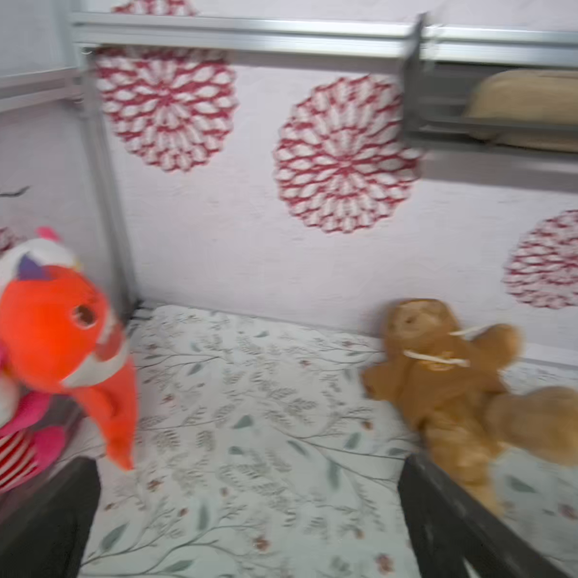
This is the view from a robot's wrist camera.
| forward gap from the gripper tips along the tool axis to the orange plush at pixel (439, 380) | 25.1 centimeters |
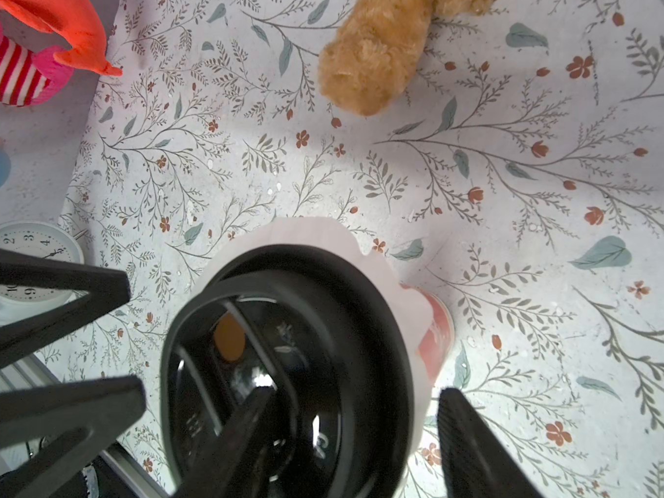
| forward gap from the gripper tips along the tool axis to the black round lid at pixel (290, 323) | 1.5 centimeters |
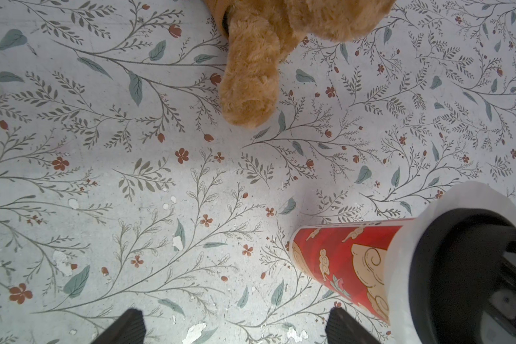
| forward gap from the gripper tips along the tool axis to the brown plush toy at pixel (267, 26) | 22.4 centimeters |
